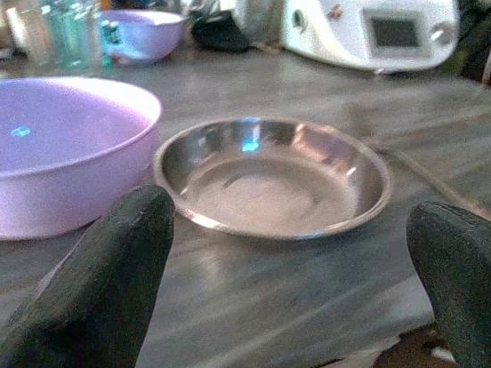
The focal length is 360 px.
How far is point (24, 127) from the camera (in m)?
0.22
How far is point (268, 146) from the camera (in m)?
0.30
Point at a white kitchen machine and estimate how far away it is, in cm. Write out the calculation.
Location: (382, 22)
Edge pixels: (282, 23), (457, 23)
Size in the image = 457 - 282 = 175 px
True size ≈ 31.2 cm
Distance from the camera = focal length × true size / size in the image = 360 × 31.2 / 175 = 64.2 cm
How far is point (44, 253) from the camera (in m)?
0.20
